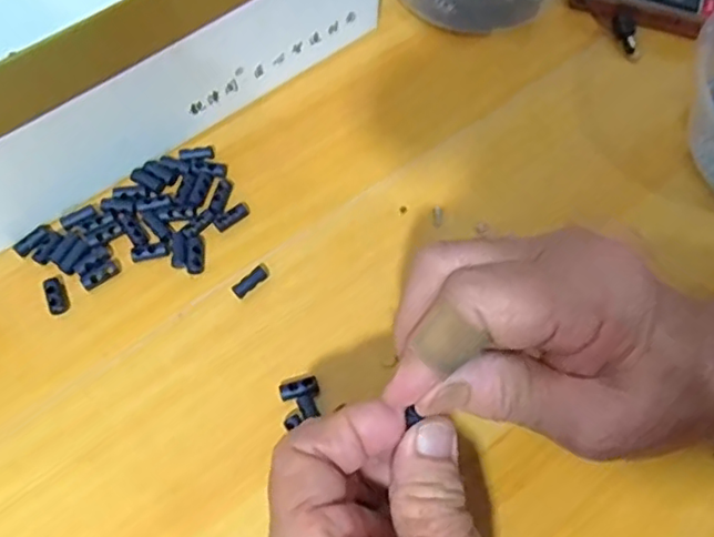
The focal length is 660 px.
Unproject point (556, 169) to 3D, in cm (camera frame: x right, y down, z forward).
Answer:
(11.0, -5.5, 36.2)

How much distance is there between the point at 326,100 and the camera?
0.394 m

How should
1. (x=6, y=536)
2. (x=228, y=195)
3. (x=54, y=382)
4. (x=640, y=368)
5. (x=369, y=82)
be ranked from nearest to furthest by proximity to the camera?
(x=640, y=368) < (x=6, y=536) < (x=54, y=382) < (x=228, y=195) < (x=369, y=82)

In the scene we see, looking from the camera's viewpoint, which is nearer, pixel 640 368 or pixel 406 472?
pixel 640 368

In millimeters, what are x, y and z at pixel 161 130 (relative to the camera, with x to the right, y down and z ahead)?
(-106, -75, 354)

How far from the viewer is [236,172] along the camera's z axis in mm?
367

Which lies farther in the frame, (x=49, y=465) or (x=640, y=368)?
(x=49, y=465)

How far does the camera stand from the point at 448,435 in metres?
0.231

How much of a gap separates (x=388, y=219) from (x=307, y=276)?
5.4 cm

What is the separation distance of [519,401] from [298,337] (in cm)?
13.2

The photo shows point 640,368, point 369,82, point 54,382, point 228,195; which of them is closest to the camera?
point 640,368

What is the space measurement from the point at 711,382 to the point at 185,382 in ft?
0.730

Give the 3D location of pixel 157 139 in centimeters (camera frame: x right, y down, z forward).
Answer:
(-10.8, -7.0, 35.6)

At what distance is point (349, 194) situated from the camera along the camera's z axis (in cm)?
35.9

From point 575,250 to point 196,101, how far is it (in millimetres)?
228

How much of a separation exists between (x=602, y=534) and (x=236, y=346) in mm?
186

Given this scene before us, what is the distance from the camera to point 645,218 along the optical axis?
0.348m

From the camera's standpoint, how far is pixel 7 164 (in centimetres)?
31.0

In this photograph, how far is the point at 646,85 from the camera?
38.3 cm

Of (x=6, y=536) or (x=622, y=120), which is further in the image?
(x=622, y=120)

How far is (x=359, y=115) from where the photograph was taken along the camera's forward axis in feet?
1.259

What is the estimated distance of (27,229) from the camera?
1.133 feet

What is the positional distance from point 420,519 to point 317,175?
20.7 cm
